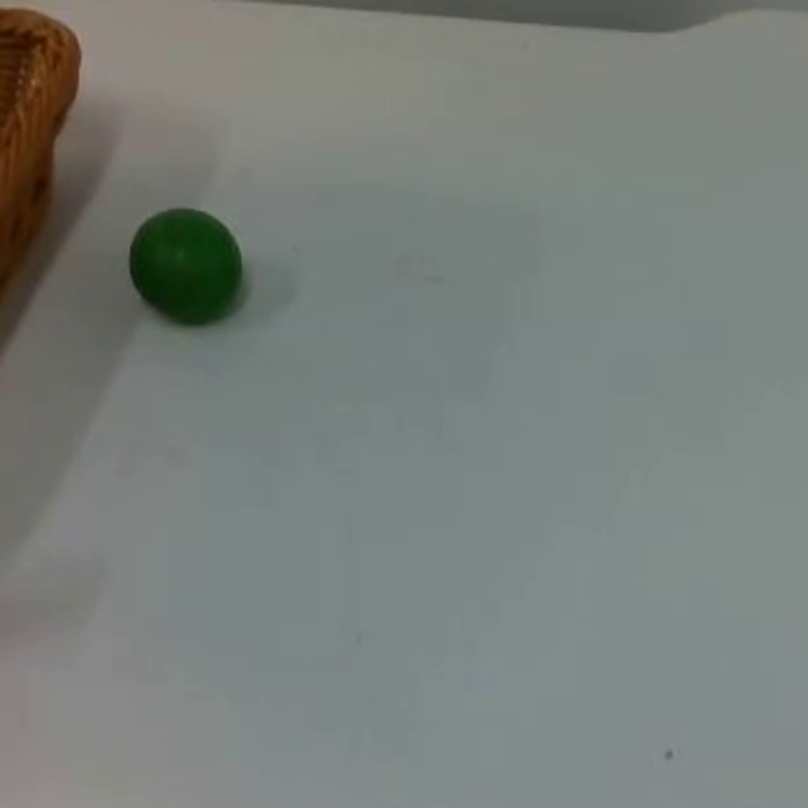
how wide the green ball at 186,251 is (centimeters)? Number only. 4.1
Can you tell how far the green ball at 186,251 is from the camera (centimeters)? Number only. 55.6
